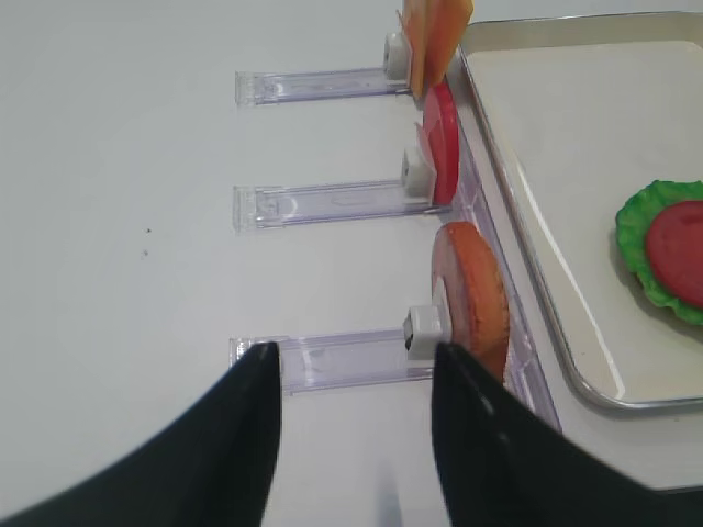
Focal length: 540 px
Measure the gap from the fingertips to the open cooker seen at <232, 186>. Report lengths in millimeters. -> Open cooker not found
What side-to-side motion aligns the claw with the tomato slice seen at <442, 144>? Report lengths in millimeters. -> 59 mm right
